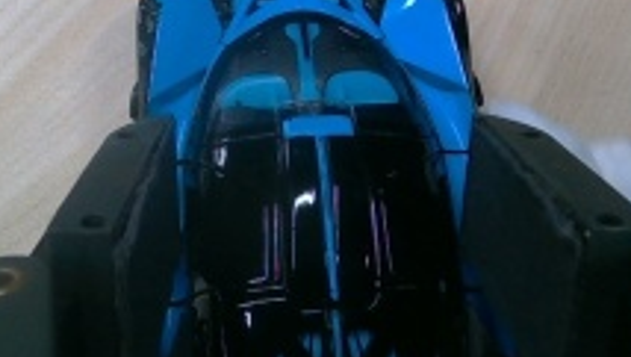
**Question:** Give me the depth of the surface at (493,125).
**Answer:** The camera sees the surface at (493,125) at a depth of 4 in.

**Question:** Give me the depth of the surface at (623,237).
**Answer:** The camera sees the surface at (623,237) at a depth of 3 in.

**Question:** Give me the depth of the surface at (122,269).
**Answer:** The camera sees the surface at (122,269) at a depth of 3 in.

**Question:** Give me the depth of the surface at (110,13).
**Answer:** The camera sees the surface at (110,13) at a depth of 6 in.

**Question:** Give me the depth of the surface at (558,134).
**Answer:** The camera sees the surface at (558,134) at a depth of 6 in.

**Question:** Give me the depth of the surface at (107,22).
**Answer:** The camera sees the surface at (107,22) at a depth of 6 in.

